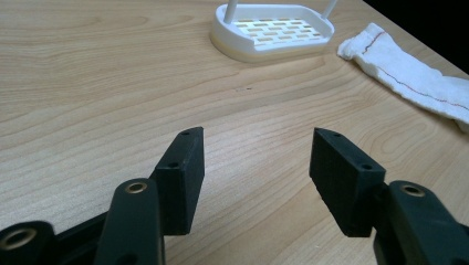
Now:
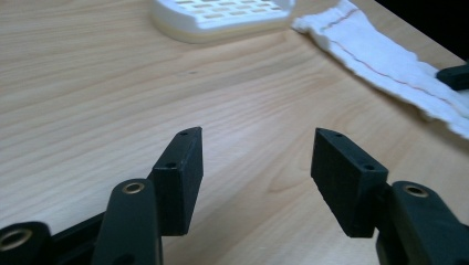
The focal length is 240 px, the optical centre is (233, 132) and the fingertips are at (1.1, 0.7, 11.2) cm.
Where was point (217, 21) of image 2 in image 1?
[267, 44]
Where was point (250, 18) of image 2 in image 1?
[295, 42]
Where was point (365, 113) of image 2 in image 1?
[401, 135]
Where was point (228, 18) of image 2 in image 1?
[276, 41]
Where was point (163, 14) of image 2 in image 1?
[222, 35]
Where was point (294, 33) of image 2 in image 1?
[332, 57]
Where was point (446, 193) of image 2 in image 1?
out of view
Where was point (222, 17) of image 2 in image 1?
[272, 40]
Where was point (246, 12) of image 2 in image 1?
[291, 37]
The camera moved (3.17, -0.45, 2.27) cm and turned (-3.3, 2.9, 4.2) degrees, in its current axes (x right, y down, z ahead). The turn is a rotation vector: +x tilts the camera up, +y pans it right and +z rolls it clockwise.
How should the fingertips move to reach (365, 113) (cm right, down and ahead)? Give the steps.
Match in image 1: (401, 135)
Lens distortion: small, but the shift is too small to rely on once the turn is undone
Depth by eye ≈ 22.6 cm
Right of the camera = (x − centre x) × depth ÷ focal length = (365 − 233) × 22.6 ÷ 240 = 12.4 cm
Down from the camera = (y − centre y) × depth ÷ focal length = (113 − 132) × 22.6 ÷ 240 = -1.8 cm
Offset = (right, down, depth) − fingertips = (12.4, -1.8, 22.6) − (1.1, 0.7, 11.2) = (11.3, -2.5, 11.4) cm
If I closed now, would that point be between the fingertips? no
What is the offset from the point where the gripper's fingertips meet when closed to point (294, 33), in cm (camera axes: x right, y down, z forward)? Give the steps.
Match in image 1: (332, 57)
Lens distortion: small
With the camera's turn undone = (332, 57) rotated by (3.3, -2.9, -4.2) degrees = (314, 36)
Disparity in x = 314 − 294 = 20 px
Pixels from centre = 314 − 233 = 81 px
Depth = (focal length × move right − pixels from centre × move ahead) ÷ disparity = (240 × 3.17 − 81 × 2.27) ÷ 20 = (760.8 − 183.87) ÷ 20 = 576.93 ÷ 20 = 28.8 cm
Right of the camera = (x − centre x) × depth ÷ focal length = (294 − 233) × 28.8 ÷ 240 = 7.3 cm
Down from the camera = (y − centre y) × depth ÷ focal length = (33 − 132) × 28.8 ÷ 240 = -11.9 cm
Offset = (right, down, depth) − fingertips = (7.3, -11.9, 28.8) − (1.1, 0.7, 11.2) = (6.2, -12.6, 17.6) cm
If I closed now, would that point be between the fingertips? no
